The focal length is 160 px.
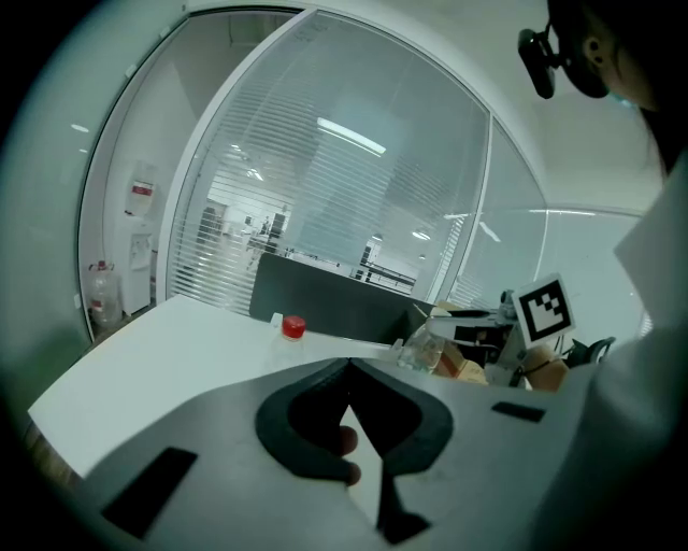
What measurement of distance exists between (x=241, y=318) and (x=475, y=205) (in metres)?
1.21

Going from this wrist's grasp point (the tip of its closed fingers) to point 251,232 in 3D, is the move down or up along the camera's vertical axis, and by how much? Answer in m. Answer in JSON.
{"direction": "up", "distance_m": 0.206}

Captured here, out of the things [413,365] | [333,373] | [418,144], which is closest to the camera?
[333,373]

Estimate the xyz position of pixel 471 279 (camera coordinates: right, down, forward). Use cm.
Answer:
(71.4, 2.0, 79.1)

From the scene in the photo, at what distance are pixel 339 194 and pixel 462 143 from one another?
760 millimetres

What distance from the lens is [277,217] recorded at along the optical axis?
0.53 metres

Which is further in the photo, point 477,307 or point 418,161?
point 477,307

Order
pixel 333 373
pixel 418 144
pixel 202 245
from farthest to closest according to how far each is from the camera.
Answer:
1. pixel 418 144
2. pixel 202 245
3. pixel 333 373

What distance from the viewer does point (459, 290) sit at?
2.560ft

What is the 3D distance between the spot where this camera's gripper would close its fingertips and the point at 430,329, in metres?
0.16

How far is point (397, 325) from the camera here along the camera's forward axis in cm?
68.5

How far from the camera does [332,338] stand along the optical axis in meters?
0.62

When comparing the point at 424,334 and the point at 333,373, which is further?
the point at 424,334

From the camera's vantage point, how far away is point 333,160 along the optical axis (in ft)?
1.73

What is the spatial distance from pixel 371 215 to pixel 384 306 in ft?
1.21

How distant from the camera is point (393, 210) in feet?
2.07

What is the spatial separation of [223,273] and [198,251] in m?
0.13

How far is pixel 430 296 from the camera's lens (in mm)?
769

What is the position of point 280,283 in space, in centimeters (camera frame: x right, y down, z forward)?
(-22.2, 2.6, 52.0)

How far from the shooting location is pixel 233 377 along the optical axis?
28.5 cm

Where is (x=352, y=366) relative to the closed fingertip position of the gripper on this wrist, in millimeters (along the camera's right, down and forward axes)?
(-4, 5, -13)

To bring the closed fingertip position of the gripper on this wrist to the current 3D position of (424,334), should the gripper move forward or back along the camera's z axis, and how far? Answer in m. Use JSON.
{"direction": "forward", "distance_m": 0.118}

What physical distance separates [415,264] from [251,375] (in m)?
0.73

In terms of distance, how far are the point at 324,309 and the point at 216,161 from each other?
677 millimetres

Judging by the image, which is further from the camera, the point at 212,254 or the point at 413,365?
the point at 212,254

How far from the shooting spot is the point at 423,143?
1.863ft

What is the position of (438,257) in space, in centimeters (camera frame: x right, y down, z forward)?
(44.8, -8.8, 72.7)
